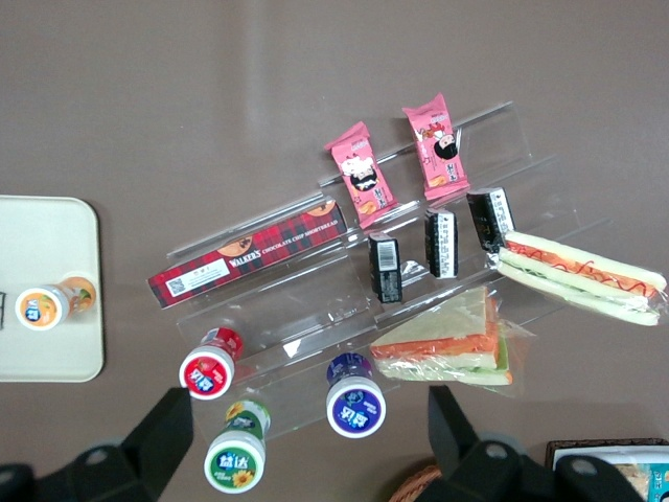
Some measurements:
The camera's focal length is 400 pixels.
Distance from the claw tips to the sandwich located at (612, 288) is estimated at 33.9 cm.
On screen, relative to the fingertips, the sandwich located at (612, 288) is higher.
